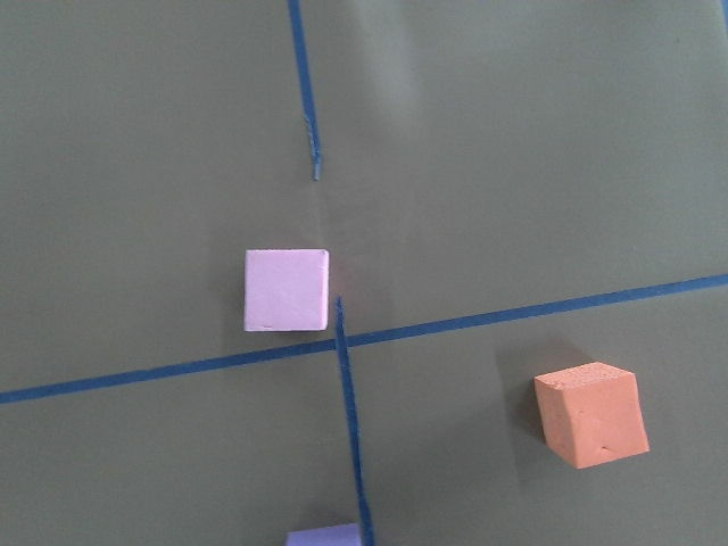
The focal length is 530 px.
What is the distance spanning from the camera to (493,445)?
421 millimetres

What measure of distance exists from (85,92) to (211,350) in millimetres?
228

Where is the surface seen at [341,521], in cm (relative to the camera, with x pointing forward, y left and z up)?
(42.1, 1.8, -19.6)

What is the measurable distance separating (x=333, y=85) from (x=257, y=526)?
1.169ft

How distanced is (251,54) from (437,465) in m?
0.361

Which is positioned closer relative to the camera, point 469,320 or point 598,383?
point 598,383

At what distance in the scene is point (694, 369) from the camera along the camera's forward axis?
432mm

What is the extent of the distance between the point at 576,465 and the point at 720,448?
6.13 inches

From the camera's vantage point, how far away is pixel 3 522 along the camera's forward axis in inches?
16.34

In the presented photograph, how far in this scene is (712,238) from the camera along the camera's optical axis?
1.432ft

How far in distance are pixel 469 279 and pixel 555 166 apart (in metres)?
0.116

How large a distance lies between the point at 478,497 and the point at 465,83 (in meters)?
0.331

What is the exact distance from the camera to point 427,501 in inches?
16.39

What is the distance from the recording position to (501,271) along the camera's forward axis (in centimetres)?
43.1

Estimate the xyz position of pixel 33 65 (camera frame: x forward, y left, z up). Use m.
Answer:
(0.416, 0.262, 0.167)

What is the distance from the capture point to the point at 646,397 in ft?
1.405

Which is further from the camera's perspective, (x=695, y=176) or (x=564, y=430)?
(x=695, y=176)

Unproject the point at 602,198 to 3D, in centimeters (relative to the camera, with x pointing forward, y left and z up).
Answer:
(43.4, -19.6, 6.3)

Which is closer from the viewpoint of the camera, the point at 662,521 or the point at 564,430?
the point at 564,430

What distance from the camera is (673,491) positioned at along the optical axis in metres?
0.420

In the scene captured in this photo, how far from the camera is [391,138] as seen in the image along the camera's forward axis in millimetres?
425
